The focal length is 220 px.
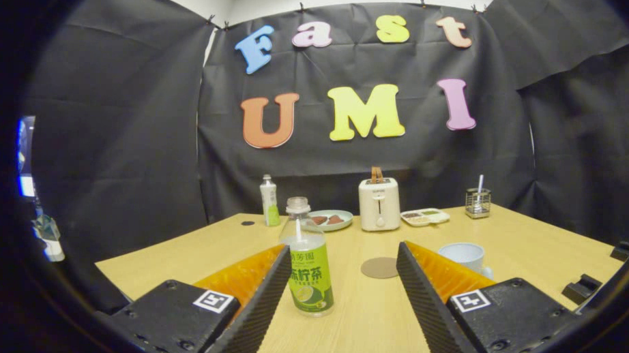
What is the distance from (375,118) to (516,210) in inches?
35.80

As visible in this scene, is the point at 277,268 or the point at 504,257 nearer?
the point at 277,268

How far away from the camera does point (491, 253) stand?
1.063 ft

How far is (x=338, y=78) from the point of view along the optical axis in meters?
0.953

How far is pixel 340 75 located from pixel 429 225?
2.800ft

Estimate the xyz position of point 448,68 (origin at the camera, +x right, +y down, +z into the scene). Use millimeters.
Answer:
(651, -615, 813)

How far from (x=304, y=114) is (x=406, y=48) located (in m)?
0.665

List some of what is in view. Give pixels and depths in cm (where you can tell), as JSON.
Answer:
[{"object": "wooden table", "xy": [368, 318], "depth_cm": 24.6}, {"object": "wire holder", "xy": [477, 202]}, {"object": "round brown coaster", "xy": [380, 268], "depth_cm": 40.4}, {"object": "white toaster", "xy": [378, 204], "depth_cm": 62.9}, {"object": "small green-and-white bottle", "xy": [269, 201], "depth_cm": 78.1}, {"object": "small flat tray", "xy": [424, 217], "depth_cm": 65.4}]

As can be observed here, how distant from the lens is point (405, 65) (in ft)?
2.871

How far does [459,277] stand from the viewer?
85 millimetres

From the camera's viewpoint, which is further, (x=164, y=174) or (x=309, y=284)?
(x=164, y=174)

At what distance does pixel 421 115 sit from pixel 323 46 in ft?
2.147

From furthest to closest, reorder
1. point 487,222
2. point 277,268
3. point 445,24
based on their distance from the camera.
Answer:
1. point 445,24
2. point 487,222
3. point 277,268

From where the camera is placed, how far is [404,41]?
0.865m

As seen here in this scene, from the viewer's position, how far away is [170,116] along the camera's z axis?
0.864 meters

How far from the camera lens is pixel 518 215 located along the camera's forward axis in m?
0.459

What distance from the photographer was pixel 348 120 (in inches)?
37.18

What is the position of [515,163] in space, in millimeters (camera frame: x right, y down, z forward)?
(965, -49, 731)
